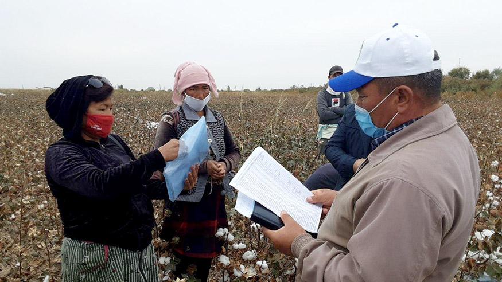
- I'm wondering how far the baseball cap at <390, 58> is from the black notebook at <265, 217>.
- 49.6 centimetres
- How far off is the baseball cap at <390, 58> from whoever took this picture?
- 94.0 centimetres
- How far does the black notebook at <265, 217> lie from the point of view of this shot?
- 112.3 centimetres
